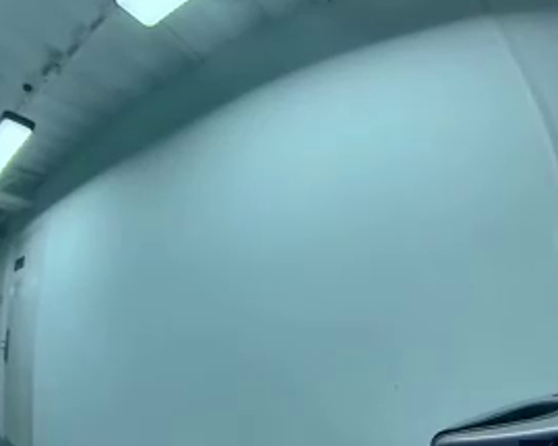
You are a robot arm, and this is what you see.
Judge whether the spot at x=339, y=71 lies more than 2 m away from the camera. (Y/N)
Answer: N.
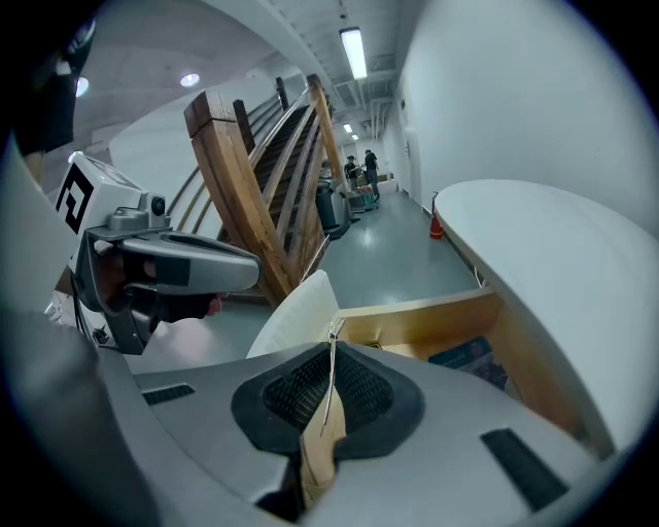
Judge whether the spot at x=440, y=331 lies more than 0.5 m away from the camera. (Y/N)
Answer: N.
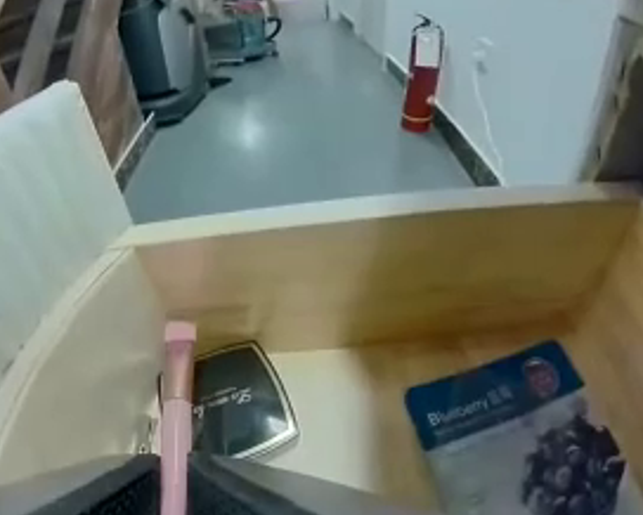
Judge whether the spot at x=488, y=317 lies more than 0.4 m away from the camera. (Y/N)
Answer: N.
